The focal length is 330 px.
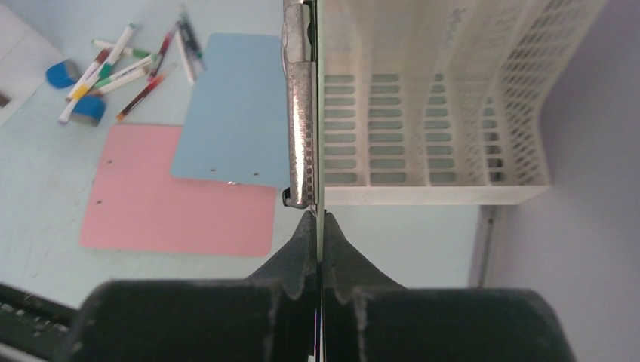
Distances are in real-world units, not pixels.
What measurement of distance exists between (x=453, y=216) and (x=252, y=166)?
33.4cm

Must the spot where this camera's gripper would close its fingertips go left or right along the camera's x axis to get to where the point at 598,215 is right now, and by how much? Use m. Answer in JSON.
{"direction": "right", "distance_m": 0.292}

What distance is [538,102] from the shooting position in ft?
1.49

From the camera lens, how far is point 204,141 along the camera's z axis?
1.841 ft

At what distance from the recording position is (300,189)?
0.334 ft

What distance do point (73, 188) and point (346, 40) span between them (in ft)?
1.73

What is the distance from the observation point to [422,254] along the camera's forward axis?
0.50 metres

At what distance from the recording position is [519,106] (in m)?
0.50

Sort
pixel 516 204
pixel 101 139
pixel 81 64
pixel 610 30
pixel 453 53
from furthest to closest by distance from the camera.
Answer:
pixel 81 64 > pixel 101 139 > pixel 453 53 > pixel 516 204 > pixel 610 30

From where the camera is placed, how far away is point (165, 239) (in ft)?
1.70

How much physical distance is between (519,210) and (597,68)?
21.2 centimetres

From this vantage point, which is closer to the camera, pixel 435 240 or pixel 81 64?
pixel 435 240

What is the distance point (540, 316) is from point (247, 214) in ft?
1.69

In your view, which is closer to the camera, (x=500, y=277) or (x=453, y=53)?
(x=500, y=277)

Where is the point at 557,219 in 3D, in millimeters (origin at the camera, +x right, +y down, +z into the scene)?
(294, 48, 403)

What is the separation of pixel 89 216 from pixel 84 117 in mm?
180

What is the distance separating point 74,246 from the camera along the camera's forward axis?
1.717 feet

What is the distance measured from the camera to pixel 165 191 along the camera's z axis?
21.26 inches

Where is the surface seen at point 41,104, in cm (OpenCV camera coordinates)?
(-53.0, -14.5, 60.8)

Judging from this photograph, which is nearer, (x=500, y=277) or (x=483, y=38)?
(x=500, y=277)

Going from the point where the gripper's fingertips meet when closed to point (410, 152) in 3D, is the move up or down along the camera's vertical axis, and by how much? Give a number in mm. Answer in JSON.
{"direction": "up", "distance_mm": 64}

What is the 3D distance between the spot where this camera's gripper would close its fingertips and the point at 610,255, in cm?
32.7

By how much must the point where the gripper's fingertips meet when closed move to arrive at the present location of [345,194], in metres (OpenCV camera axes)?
(0.034, 0.003, 0.318)

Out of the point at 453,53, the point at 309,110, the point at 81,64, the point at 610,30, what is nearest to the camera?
the point at 309,110

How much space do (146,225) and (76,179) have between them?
16.5cm

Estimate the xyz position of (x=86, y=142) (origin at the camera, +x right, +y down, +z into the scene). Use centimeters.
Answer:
(-42.5, -7.0, 57.9)

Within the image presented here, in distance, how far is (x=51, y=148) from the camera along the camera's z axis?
57.8 centimetres
